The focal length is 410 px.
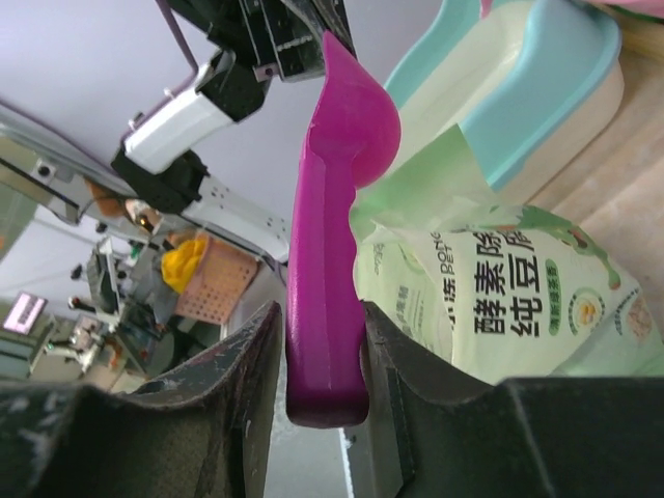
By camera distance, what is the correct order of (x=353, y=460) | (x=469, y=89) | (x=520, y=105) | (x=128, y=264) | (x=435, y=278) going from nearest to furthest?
(x=435, y=278), (x=520, y=105), (x=353, y=460), (x=469, y=89), (x=128, y=264)

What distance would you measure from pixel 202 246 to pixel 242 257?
0.11 metres

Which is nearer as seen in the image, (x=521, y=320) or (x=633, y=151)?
(x=521, y=320)

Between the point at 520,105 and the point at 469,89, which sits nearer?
the point at 520,105

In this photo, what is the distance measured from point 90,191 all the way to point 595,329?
3.341 ft

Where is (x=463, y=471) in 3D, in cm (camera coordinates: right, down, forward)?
(1.5, 2.5, 4.6)

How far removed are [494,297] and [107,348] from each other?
3.68 m

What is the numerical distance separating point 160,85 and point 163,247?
0.47m

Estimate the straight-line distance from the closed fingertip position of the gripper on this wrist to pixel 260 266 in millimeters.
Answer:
1069

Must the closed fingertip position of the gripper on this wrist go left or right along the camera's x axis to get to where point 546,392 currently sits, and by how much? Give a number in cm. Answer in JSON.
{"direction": "right", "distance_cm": 2.2}

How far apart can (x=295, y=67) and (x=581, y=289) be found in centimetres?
27.3

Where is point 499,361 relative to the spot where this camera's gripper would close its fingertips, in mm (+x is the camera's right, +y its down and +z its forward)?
(121, 56, 133)

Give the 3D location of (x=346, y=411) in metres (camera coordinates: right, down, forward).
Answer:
(0.004, 0.041, 0.104)

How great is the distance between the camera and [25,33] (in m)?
0.74

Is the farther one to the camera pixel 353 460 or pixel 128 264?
pixel 128 264

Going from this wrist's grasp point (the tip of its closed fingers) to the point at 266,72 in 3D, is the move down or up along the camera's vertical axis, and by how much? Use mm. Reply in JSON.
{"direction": "up", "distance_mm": 162}

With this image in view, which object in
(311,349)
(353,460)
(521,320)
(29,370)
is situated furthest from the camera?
(29,370)

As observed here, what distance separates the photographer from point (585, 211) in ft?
1.56

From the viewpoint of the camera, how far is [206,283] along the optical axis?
1.14 m

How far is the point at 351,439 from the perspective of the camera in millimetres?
618

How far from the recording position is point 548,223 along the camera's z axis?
1.247ft

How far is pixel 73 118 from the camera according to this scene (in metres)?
0.85

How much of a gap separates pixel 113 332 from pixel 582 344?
3500 mm

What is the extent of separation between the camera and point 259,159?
96.5cm

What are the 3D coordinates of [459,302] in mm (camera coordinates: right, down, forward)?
(86, 34, 274)

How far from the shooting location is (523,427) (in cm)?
3.3

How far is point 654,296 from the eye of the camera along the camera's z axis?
38.4cm
